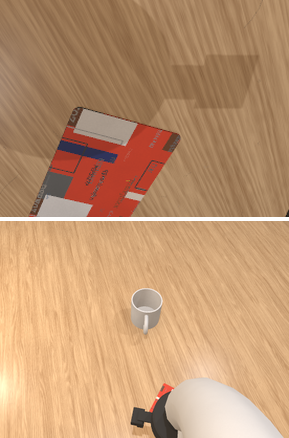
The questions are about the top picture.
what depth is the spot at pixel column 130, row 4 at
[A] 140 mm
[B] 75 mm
A
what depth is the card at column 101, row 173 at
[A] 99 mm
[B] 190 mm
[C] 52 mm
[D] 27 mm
B
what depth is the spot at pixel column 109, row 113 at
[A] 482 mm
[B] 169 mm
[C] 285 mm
B
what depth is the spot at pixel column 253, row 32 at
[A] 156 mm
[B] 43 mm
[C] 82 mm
A
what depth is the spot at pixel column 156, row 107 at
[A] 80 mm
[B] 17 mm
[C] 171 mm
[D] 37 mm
C
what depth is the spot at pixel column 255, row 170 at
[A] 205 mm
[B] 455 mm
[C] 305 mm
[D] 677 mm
A
